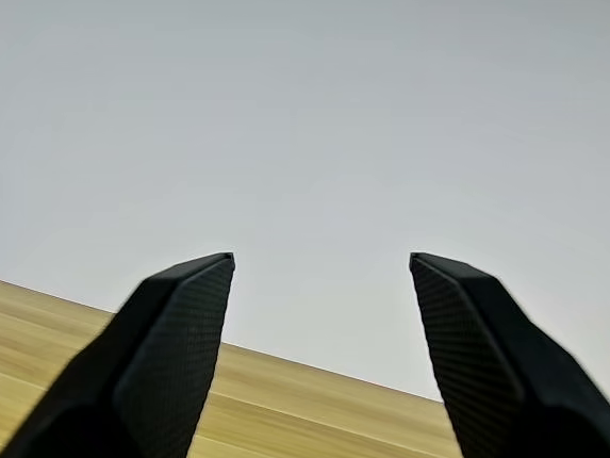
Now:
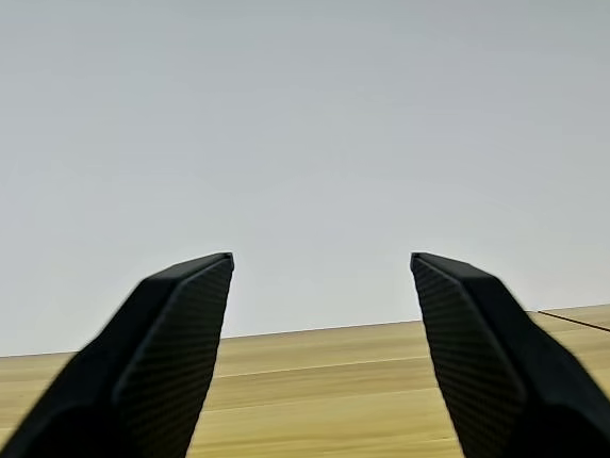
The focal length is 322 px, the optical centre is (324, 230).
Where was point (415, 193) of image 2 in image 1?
hidden
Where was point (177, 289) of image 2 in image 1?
on the gripper
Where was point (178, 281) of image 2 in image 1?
on the gripper
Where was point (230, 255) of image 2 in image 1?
on the gripper
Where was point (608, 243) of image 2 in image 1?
out of view
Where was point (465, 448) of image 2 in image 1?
on the gripper
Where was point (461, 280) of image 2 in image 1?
on the gripper
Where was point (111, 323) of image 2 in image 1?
on the gripper
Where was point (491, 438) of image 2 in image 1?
on the gripper
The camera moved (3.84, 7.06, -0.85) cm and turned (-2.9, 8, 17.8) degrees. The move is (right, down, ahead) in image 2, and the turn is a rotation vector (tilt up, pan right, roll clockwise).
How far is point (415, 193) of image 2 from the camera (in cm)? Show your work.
Same point in image 1: hidden, so can't triangulate
Estimated depth ~ 66.3 cm
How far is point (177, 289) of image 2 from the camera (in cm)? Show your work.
Same point in image 1: it moves with the camera, so can't triangulate
Estimated depth ~ 6.9 cm
